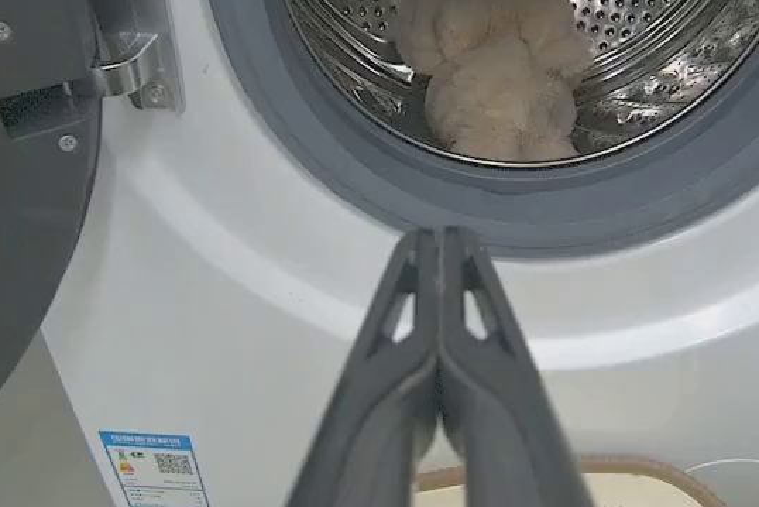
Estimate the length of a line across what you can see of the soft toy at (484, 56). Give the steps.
Actual size ≈ 18.0 cm
Endpoints: (396, 46), (585, 69)
Size in pixels = sqrt((585 - 396)^2 + (69 - 46)^2) = 190 px
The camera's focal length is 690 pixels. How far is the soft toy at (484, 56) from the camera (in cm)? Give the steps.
Depth = focal length * actual size / size in pixels = 690 * 18.0 / 190 = 65.4 cm
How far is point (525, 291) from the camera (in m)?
0.443
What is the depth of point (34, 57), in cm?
28.5
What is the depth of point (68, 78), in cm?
29.8
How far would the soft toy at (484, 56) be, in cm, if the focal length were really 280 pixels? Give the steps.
Depth = focal length * actual size / size in pixels = 280 * 18.0 / 190 = 26.5 cm
